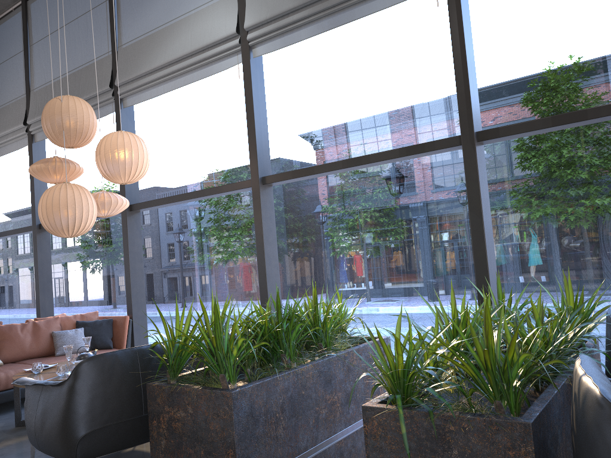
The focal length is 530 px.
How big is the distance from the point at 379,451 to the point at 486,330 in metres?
0.69

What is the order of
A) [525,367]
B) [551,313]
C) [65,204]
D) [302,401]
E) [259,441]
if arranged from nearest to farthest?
[525,367] < [551,313] < [259,441] < [302,401] < [65,204]

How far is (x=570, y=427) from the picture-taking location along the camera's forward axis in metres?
2.42

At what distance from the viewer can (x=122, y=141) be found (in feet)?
15.1

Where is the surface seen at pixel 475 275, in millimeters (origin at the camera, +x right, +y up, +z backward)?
(1235, -335, -3835)

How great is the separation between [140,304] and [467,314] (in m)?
4.48

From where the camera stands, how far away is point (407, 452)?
2.04 meters

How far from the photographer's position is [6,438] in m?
4.16

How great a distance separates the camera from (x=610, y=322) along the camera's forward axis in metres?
2.71

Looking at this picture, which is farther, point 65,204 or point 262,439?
point 65,204

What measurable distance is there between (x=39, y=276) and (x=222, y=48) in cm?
434

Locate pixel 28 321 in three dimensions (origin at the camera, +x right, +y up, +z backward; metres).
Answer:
(-3.19, -1.06, -6.11)

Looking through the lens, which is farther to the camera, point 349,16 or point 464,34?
point 349,16

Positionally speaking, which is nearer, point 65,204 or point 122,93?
point 65,204

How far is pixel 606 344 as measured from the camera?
274 cm

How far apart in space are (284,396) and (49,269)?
5.68 metres

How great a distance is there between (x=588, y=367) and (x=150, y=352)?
2494mm

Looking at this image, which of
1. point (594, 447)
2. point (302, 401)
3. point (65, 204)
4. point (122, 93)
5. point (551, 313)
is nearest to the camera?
point (594, 447)

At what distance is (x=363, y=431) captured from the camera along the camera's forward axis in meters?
3.75

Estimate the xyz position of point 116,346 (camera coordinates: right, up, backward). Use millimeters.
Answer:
(-2166, -1347, -6050)

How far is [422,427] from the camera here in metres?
2.14

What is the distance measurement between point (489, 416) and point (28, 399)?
9.21 ft

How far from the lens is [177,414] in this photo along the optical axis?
9.82 feet
